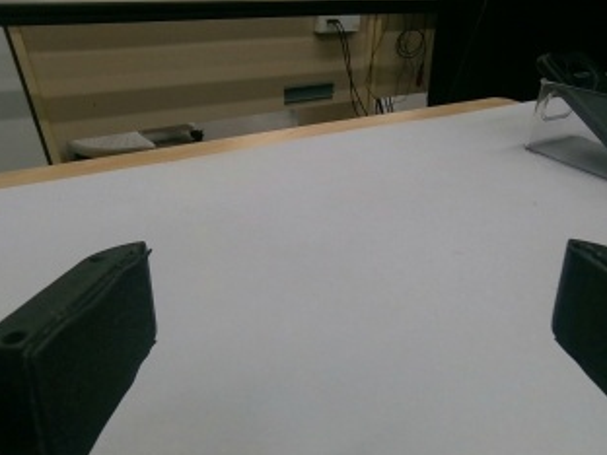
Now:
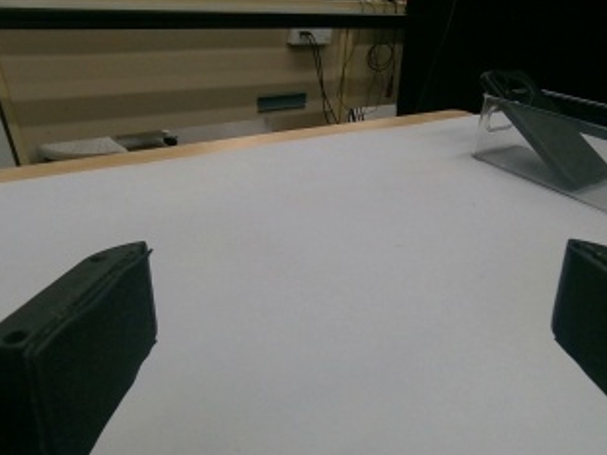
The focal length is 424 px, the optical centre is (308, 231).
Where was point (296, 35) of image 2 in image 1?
[323, 23]
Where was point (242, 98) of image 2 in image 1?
[269, 89]
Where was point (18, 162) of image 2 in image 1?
[49, 160]
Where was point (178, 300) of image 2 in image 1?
[213, 315]
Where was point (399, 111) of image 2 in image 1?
[431, 101]
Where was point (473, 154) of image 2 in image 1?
[526, 146]
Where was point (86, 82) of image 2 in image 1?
[114, 77]
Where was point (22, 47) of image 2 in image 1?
[51, 44]
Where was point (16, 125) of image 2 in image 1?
[47, 121]
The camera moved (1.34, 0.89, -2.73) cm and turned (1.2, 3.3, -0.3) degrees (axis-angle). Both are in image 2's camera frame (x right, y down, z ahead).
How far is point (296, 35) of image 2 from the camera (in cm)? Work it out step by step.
Same point in image 1: (323, 23)
Lens distortion: small
With the camera's turn undone = (323, 23) rotated by (-1.2, -3.3, 0.3) degrees = (300, 34)
Parallax in x = 300 - 296 = 4 px, too small to triangulate
Depth by eye ≈ 154.8 cm
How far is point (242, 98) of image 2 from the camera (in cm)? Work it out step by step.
Same point in image 1: (269, 89)
Lens distortion: small
With the camera's turn undone = (269, 89) rotated by (-1.2, -3.3, 0.3) degrees = (245, 98)
Parallax in x = 245 - 242 = 3 px, too small to triangulate
Depth by eye ≈ 157.1 cm
